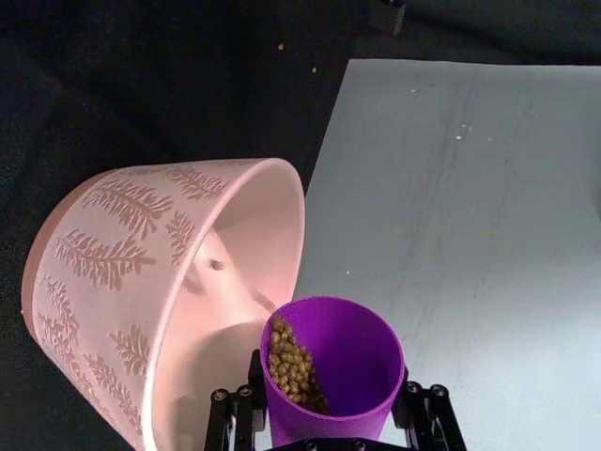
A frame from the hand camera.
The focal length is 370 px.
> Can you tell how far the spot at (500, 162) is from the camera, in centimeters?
71.4 cm.
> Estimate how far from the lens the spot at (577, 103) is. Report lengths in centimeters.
70.7 cm.
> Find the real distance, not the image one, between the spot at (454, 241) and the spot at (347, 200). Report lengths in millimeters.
220 mm.
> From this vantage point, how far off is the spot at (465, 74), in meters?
0.767 m.
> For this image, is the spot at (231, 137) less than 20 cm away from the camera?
No.
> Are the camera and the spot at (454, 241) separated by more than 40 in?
No.
